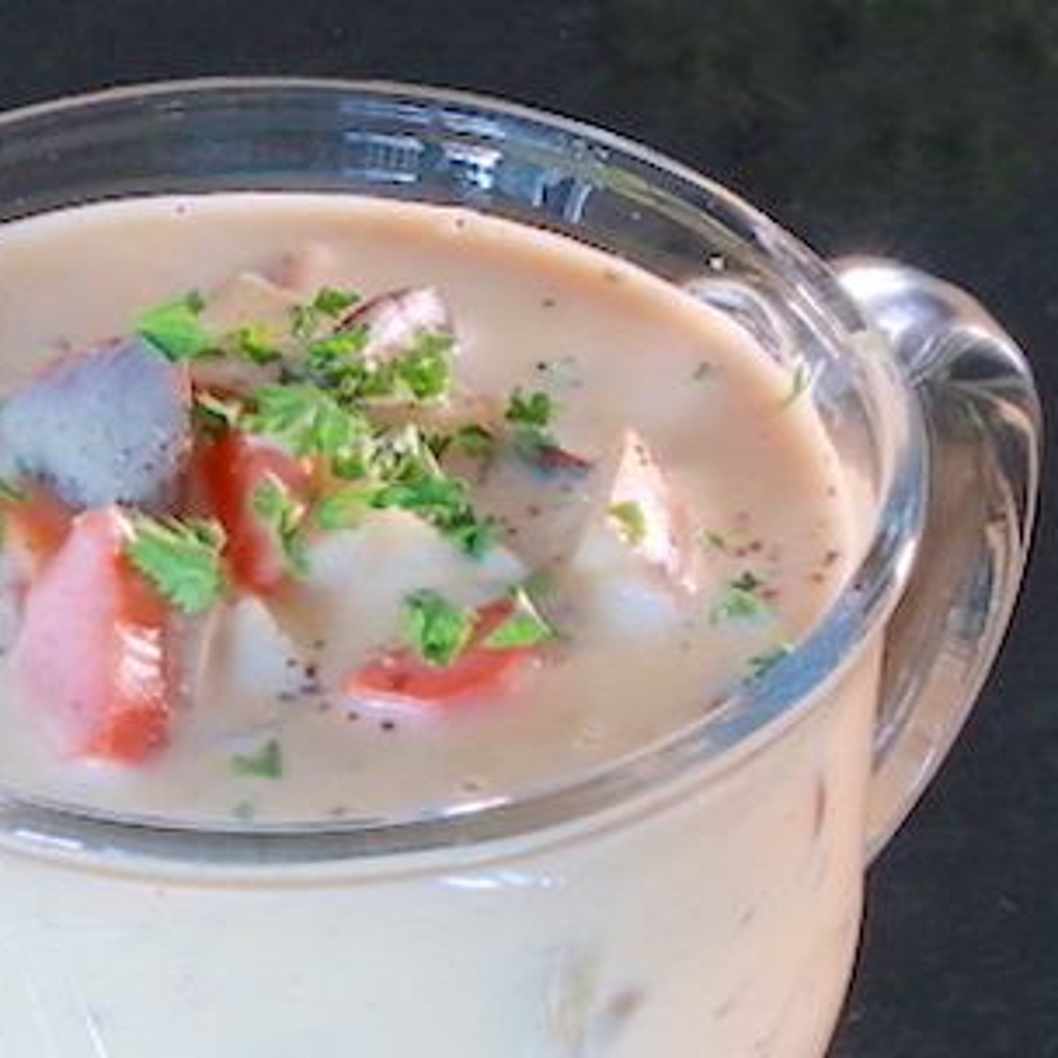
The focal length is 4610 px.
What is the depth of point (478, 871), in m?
0.35
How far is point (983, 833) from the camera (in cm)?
46.6
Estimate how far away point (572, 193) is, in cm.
43.0
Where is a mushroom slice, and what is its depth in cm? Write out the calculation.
Pixel: (106, 426)
Opposite edges: (1, 408), (189, 443)
Size in pixels = sqrt((189 - 1)**2 + (443 - 408)**2) = 191 px
Actual size ~ 1.6 cm
Distance = focal length * actual size / size in pixels = 4610 * 1.6 / 191 = 38.6 cm
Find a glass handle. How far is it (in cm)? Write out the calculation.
Pixel: (958, 516)
Opposite edges: (875, 850), (958, 294)
Size in pixels = sqrt((958 - 875)**2 + (850 - 294)**2) = 562 px
Actual size ~ 5.1 cm
Distance = focal length * actual size / size in pixels = 4610 * 5.1 / 562 = 41.8 cm
